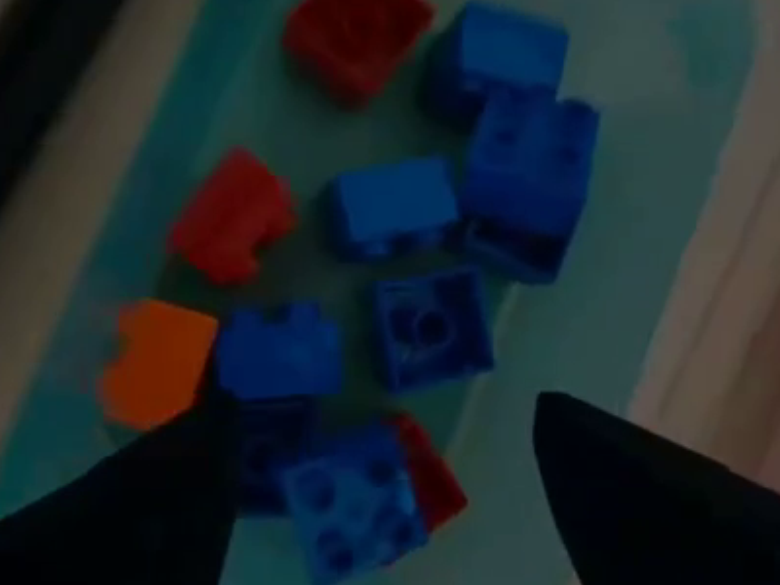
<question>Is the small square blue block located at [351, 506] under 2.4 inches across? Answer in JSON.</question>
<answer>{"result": true}</answer>
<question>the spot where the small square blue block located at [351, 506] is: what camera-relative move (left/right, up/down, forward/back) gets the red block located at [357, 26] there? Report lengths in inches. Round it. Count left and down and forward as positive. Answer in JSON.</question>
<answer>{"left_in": 0, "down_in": 5, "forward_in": -1}</answer>
